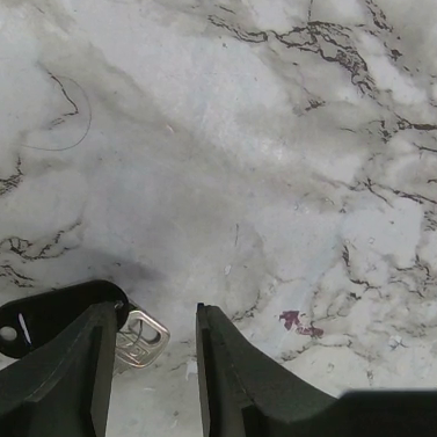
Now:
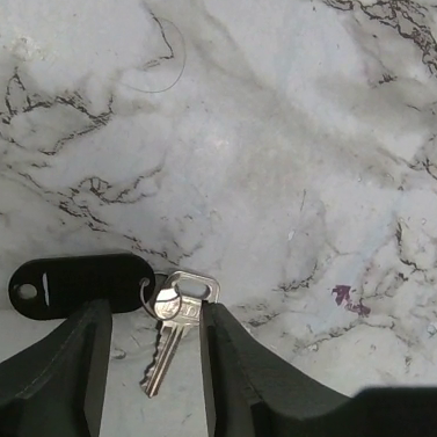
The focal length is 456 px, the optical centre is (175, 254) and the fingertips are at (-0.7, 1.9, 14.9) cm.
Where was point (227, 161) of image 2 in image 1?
[149, 206]
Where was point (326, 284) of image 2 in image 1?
[272, 312]
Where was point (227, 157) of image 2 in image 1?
[149, 202]
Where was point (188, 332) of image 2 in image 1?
[132, 370]
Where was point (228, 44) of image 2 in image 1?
[135, 92]
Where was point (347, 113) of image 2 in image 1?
[274, 144]
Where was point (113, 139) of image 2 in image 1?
[26, 199]
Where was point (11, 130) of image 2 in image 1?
out of view
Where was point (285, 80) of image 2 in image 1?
[202, 120]
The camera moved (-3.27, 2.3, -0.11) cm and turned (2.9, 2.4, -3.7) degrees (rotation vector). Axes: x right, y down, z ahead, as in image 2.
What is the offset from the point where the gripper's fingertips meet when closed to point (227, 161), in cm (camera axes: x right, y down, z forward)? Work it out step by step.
Match in image 1: (149, 206)
Lens distortion: small
Corrected for the turn = (149, 206) rotated by (-2.9, -2.4, 3.7) degrees = (132, 227)
Parallax in x = 132 - 227 = -95 px
Pixels from centre = 132 - 175 = -43 px
Depth = (focal length * move right - pixels from centre * move ahead) / parallax = (456 * (-3.27) - (-43) * (-0.11)) / (-95) = (-1491.12 - 4.73) / (-95) = -1495.85 / (-95) = 15.7 cm
Right of the camera = (x - centre x) * depth / focal length = (227 - 175) * 15.7 / 456 = 1.8 cm
Down from the camera = (y - centre y) * depth / focal length = (161 - 254) * 15.7 / 456 = -3.2 cm
Offset = (right, down, depth) - fingertips = (1.8, -3.2, 15.7) - (-0.7, 1.9, 14.9) = (2.5, -5.1, 0.8) cm
Between the fingers? no
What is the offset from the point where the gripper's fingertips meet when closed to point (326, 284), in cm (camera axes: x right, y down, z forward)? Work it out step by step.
Match in image 1: (272, 312)
Lens distortion: small
Corrected for the turn = (272, 312) rotated by (-2.9, -2.4, 3.7) degrees = (248, 341)
Parallax in x = 248 - 326 = -78 px
Pixels from centre = 248 - 175 = 73 px
Depth = (focal length * move right - pixels from centre * move ahead) / parallax = (456 * (-3.27) - 73 * (-0.11)) / (-78) = (-1491.12 - (-8.03)) / (-78) = -1483.09 / (-78) = 19.0 cm
Right of the camera = (x - centre x) * depth / focal length = (326 - 175) * 19.0 / 456 = 6.3 cm
Down from the camera = (y - centre y) * depth / focal length = (284 - 254) * 19.0 / 456 = 1.2 cm
Offset = (right, down, depth) - fingertips = (6.3, 1.2, 19.0) - (-0.7, 1.9, 14.9) = (7.0, -0.7, 4.1) cm
Between the fingers? no
